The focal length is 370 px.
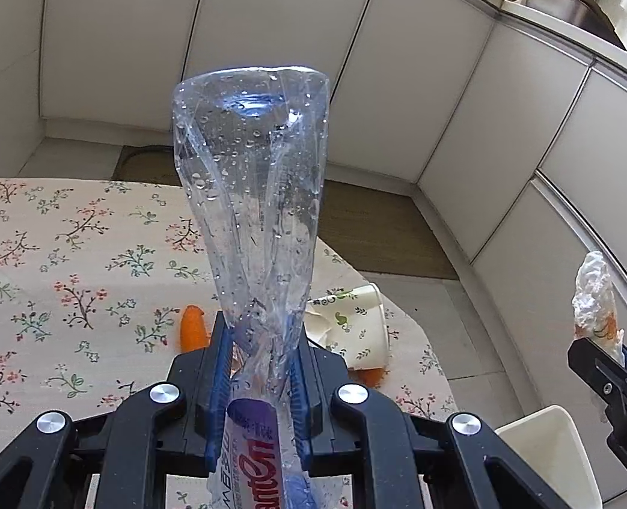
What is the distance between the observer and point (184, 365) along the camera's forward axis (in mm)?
89

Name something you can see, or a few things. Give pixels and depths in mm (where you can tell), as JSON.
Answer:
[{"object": "crushed clear plastic bottle", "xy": [256, 201]}, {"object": "crushed paper cup", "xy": [352, 321], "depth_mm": 361}]

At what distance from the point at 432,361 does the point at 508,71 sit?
2.792 ft

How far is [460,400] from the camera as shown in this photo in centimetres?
73.3

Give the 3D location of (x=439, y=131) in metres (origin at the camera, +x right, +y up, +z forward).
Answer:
(0.415, 0.384, 1.102)

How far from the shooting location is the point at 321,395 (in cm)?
8.0

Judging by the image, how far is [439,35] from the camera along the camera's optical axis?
2.850 feet

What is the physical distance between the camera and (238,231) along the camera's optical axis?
0.285 ft

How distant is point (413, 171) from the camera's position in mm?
1200

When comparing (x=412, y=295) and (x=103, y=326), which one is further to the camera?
(x=412, y=295)

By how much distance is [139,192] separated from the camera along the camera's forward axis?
1.386ft

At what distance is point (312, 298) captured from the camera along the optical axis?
1.399ft

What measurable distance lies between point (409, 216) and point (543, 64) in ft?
2.17

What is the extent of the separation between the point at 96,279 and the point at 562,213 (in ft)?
2.87

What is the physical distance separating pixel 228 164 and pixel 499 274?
0.94 metres

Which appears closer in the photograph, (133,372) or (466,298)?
(133,372)

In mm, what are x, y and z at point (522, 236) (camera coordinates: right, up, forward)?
(518, 36, 810)

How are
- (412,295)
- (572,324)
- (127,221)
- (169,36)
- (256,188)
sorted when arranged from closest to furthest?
(256,188) < (127,221) < (572,324) < (169,36) < (412,295)
